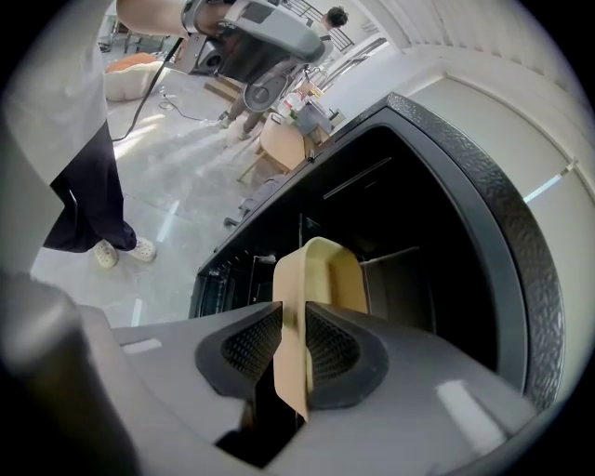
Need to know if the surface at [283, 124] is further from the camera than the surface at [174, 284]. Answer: Yes
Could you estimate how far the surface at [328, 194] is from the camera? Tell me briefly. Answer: Depth: 16.1cm.
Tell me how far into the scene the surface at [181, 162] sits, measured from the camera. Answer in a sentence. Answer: It's about 89.5cm away.
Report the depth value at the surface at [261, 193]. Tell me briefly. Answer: 73.1cm or so.
